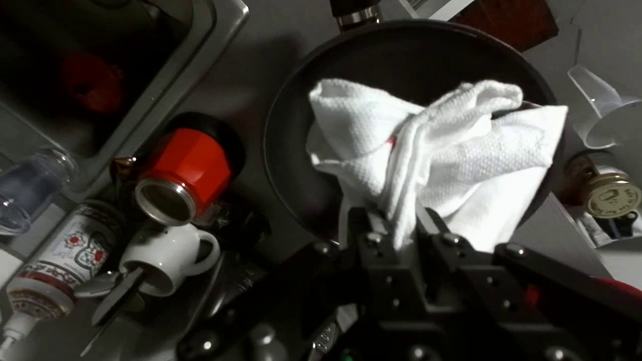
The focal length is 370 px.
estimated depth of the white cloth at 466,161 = 5.9 inches.
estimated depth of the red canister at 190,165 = 16.9 inches.
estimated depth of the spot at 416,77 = 14.8 inches.
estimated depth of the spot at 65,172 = 22.8 inches.
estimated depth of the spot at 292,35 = 15.4 inches.
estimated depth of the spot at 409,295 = 3.7 inches.
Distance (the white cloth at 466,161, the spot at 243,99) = 13.8 inches.
